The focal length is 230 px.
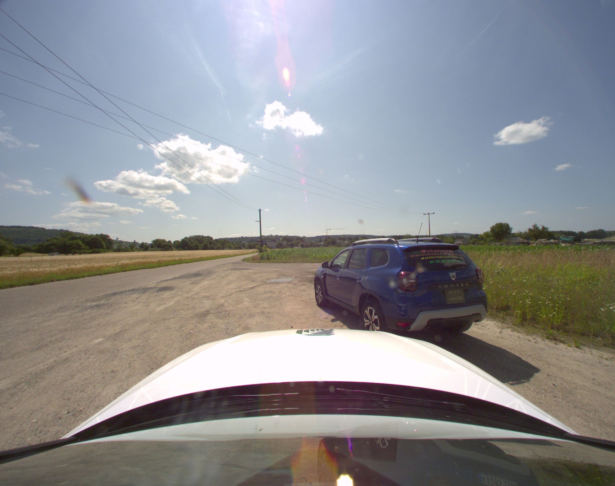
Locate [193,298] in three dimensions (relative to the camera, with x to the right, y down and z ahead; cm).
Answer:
(-374, 177, 730)

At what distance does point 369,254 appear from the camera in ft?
13.7

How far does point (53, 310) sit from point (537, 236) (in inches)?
3531

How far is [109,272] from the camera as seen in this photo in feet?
45.8

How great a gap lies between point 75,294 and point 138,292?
1992mm

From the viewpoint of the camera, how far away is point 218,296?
7.65 m

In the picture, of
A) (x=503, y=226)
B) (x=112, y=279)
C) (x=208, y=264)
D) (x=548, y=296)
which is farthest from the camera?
(x=503, y=226)

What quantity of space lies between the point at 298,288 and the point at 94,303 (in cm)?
627

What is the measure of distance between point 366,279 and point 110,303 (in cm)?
744

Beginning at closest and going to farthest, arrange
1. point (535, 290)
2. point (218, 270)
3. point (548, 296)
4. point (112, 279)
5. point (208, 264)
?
point (548, 296)
point (535, 290)
point (112, 279)
point (218, 270)
point (208, 264)

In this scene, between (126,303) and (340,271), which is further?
(126,303)

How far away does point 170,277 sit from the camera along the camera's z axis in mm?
12734

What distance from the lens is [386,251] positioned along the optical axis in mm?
3594

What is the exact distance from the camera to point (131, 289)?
8786 mm

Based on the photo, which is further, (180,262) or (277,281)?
(180,262)

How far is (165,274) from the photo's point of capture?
13.8 metres

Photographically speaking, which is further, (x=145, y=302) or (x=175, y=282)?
(x=175, y=282)

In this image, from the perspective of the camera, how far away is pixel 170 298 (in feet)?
23.9

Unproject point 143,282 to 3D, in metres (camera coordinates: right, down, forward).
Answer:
(-7.98, 1.89, 10.89)

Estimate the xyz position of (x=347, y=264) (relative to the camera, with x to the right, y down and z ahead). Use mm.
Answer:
(750, 468, 4796)

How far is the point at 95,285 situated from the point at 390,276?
1205 centimetres

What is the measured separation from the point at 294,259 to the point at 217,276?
10.7 metres

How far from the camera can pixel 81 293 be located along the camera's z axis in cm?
801
